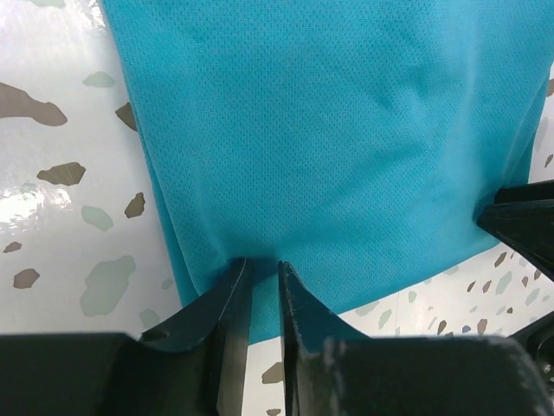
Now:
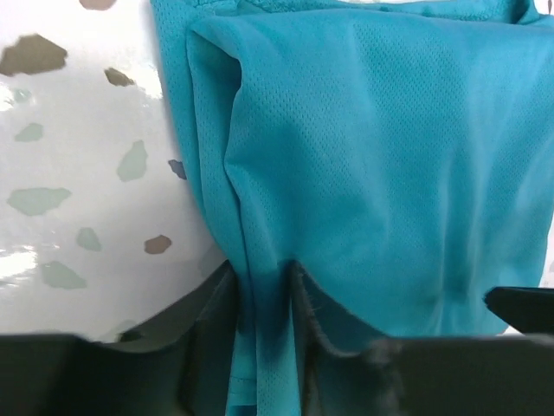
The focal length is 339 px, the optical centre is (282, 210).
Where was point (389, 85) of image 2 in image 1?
out of view
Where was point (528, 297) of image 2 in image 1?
moved
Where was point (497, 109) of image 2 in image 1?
out of view
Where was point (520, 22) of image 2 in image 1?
out of view
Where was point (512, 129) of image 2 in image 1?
out of view
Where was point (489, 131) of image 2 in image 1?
out of view
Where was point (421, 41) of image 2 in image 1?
out of view
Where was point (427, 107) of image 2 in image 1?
out of view
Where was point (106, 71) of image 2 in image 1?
out of view
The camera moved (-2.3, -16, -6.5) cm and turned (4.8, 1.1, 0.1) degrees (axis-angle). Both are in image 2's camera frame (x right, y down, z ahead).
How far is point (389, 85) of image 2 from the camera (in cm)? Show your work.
In image 1: out of view, so can't triangulate
Depth ≈ 13.4 cm
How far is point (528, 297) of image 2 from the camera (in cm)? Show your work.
In image 1: it moved, so can't triangulate
Depth ≈ 15.1 cm
